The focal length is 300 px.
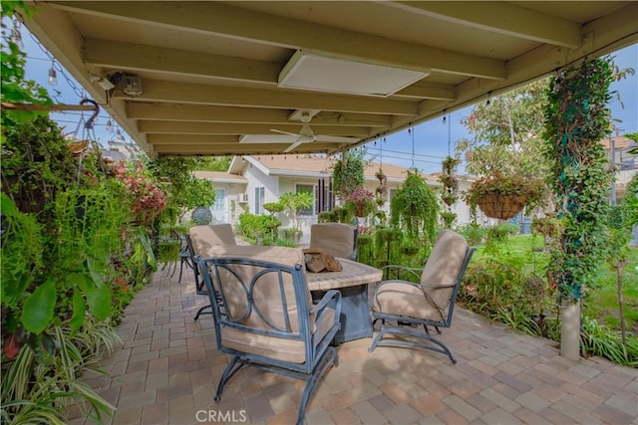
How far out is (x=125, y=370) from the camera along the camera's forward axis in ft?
8.26

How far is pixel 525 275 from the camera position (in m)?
3.74

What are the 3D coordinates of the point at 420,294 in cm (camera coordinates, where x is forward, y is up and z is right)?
(290, -79, 98)

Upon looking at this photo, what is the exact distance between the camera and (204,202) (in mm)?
9188

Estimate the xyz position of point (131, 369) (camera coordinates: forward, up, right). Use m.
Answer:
(2.54, -1.33, -1.59)

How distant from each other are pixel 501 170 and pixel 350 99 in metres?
1.99

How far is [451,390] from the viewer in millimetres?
2250

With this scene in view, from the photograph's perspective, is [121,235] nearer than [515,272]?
Yes

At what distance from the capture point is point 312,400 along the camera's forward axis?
211 cm

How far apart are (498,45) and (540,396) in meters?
2.93

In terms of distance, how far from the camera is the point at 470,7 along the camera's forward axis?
2025 millimetres

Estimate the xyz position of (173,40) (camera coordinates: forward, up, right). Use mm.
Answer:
(2469, 1417, -1192)

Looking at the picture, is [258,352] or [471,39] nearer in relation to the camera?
[258,352]

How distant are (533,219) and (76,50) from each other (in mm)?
4322

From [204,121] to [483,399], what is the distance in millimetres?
4386

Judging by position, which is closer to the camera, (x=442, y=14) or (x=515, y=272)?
(x=442, y=14)

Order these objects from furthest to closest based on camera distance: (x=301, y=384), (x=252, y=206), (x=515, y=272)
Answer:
(x=252, y=206), (x=515, y=272), (x=301, y=384)

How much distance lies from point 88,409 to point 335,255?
9.74 ft

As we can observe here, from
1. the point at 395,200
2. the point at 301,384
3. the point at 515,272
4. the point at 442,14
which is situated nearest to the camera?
the point at 442,14

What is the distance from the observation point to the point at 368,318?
10.4 ft

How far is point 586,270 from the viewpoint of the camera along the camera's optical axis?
2.65 meters

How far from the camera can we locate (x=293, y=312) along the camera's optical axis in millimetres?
1915

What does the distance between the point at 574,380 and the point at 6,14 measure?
3.87m
